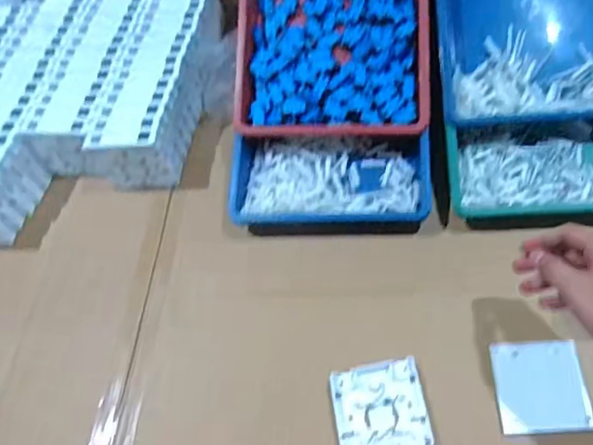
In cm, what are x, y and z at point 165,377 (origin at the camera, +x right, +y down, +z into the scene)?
(-13.5, 16.4, 58.9)

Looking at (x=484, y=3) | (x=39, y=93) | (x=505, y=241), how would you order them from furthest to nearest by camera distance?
(x=39, y=93)
(x=484, y=3)
(x=505, y=241)

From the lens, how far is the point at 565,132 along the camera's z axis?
1.991 ft

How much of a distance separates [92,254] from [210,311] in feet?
0.612

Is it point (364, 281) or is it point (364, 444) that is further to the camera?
point (364, 281)

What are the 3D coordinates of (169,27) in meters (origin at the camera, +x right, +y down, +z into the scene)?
(-0.169, -0.267, 0.755)

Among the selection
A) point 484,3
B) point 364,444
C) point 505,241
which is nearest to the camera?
point 364,444

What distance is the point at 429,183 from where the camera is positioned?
0.620 meters

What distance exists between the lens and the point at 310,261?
629 mm

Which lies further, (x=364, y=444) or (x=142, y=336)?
(x=142, y=336)

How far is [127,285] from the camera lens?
0.659m

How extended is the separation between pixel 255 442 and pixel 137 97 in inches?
17.18

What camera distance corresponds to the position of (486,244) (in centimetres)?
60.2

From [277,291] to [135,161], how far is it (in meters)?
0.244

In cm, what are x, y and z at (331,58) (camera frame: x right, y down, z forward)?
(4.7, -20.9, 67.7)

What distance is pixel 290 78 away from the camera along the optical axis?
675mm

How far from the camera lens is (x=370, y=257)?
62.8 cm

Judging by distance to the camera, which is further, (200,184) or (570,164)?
(200,184)

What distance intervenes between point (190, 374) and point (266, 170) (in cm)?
25.5

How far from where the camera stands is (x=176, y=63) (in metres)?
0.717

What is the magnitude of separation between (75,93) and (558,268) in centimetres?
61.4

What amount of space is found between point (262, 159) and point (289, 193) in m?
0.063

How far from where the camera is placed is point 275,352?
602mm
